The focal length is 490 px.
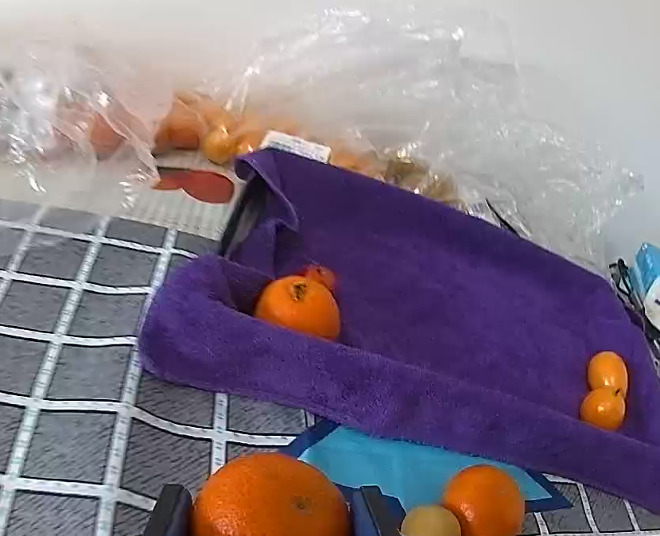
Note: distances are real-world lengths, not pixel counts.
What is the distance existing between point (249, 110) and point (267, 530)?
382mm

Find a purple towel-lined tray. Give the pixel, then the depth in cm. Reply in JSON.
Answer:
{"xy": [437, 300], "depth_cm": 33.3}

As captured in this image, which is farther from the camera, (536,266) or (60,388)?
(536,266)

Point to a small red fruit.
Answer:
[319, 277]

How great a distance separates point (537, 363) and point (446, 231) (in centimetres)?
13.0

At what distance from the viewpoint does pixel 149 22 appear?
1.388ft

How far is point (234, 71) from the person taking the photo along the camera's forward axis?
16.43 inches

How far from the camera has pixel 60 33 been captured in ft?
1.348

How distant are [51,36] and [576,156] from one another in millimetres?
538

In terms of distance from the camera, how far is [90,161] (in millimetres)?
292

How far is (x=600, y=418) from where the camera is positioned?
267mm

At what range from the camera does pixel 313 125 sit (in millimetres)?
434

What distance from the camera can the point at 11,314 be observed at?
0.206 metres

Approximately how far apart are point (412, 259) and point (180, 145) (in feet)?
0.738

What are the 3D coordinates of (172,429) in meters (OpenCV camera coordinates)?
(-0.066, 0.067, 0.189)

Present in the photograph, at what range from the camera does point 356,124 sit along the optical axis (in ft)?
1.474

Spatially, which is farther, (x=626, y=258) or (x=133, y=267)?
(x=626, y=258)

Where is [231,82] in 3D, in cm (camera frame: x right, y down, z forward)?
(-8.3, -17.1, 41.4)

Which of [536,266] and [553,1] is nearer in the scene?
[536,266]
